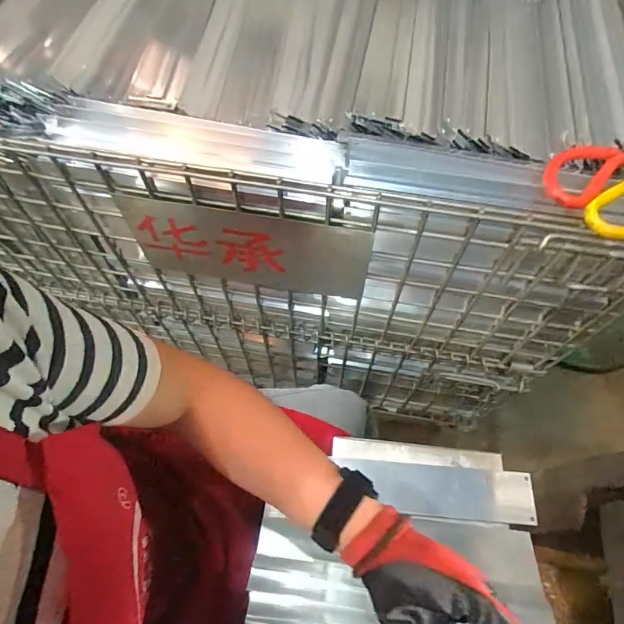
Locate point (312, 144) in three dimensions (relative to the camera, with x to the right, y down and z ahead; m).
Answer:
(0.000, -0.186, 0.491)

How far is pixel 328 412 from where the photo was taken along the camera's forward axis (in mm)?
667

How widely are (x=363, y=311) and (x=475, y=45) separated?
0.490m

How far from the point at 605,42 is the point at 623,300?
42.4 cm

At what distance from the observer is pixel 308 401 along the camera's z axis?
2.185ft

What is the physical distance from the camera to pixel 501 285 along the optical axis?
0.531 m

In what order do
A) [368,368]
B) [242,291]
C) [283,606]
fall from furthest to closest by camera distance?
[368,368], [242,291], [283,606]

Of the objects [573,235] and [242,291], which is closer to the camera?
[573,235]

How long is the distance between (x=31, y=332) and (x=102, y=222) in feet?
1.195

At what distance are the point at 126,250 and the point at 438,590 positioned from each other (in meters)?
0.541

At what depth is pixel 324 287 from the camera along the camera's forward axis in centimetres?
60.6

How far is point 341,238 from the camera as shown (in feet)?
1.645

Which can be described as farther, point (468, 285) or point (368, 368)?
point (368, 368)

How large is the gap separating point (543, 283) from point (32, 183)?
63.5 cm

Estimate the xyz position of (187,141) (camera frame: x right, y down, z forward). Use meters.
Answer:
(-0.138, -0.189, 0.488)

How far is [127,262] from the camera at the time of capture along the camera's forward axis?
25.76 inches

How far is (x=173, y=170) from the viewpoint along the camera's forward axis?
0.455m

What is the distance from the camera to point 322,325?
71.9cm

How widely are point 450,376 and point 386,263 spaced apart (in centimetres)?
34.4

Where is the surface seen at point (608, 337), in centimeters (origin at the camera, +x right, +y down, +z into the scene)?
(76.0, 6.5, 113.1)

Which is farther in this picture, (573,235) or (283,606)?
(283,606)

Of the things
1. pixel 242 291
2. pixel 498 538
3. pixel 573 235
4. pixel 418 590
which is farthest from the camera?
pixel 242 291

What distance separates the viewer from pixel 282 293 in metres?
0.643
